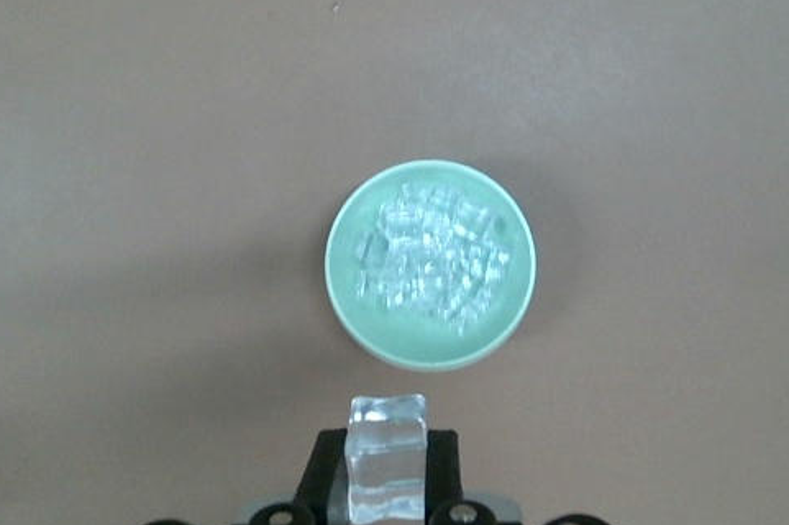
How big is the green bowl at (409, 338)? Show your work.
Real span ≈ 13.6 cm
Opposite edges: (325, 265), (535, 265)
Span in pixels = 535 − 325 = 210 px
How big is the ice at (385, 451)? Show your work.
Real span ≈ 2.7 cm
Opposite edges: (384, 397), (388, 518)
Span in pixels = √((388 − 384)² + (518 − 397)²) = 121 px
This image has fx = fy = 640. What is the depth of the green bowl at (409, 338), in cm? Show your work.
Depth = focal length × real span / span in pixels = 640 × 13.6 / 210 = 41.4 cm
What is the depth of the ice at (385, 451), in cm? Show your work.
Depth = focal length × real span / span in pixels = 640 × 2.7 / 121 = 14.3 cm
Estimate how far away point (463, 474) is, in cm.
47.8
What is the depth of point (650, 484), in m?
0.477
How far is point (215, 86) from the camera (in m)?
0.444
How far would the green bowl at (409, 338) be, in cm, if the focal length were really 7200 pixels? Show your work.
Depth = focal length × real span / span in pixels = 7200 × 13.6 / 210 = 466.3 cm
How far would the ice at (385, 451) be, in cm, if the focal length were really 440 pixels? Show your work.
Depth = focal length × real span / span in pixels = 440 × 2.7 / 121 = 9.8 cm
